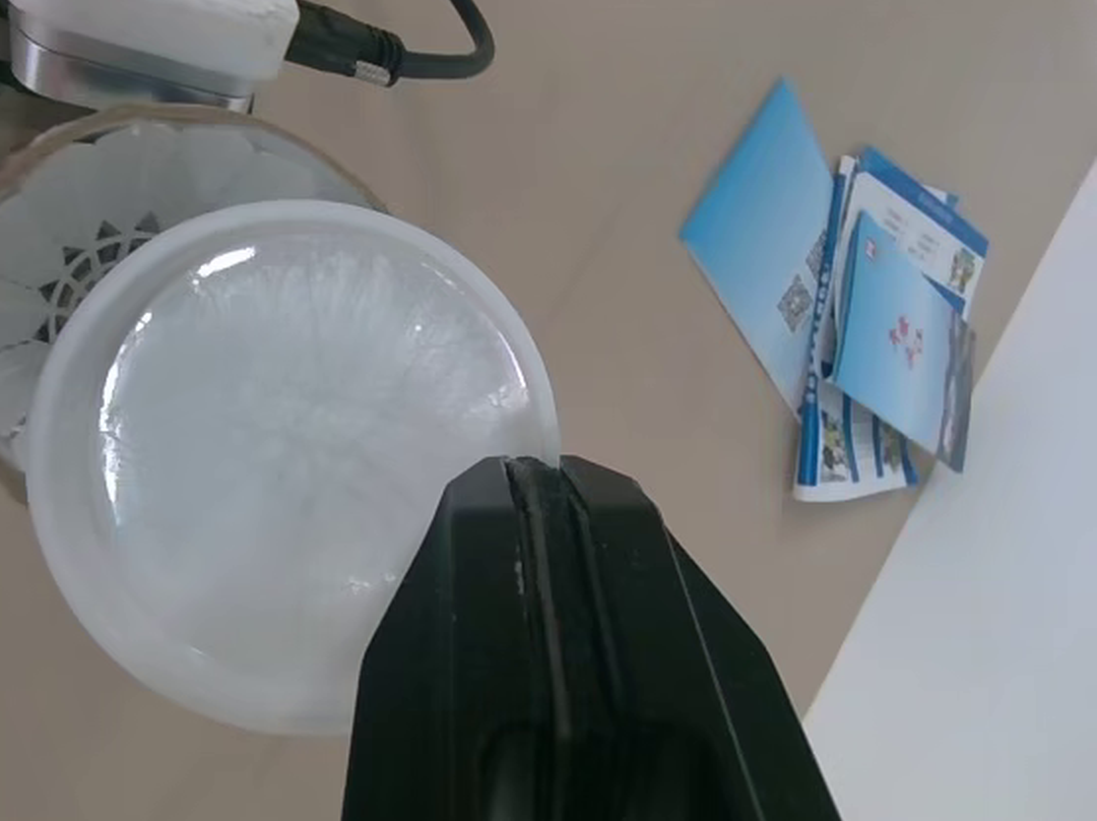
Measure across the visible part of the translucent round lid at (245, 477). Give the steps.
Real size ≈ 7.0 cm
Endpoints: (109, 654), (432, 236)
Apparent size = √((432 − 109)² + (654 − 236)²) = 528 px
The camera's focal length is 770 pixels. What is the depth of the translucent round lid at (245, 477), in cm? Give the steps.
Depth = focal length × real size ÷ apparent size = 770 × 7.0 ÷ 528 = 10.2 cm
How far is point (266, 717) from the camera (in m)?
0.106
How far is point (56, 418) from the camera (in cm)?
9.5
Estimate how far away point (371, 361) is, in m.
0.110
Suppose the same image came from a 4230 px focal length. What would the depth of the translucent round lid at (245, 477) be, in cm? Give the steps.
Depth = focal length × real size ÷ apparent size = 4230 × 7.0 ÷ 528 = 56.1 cm
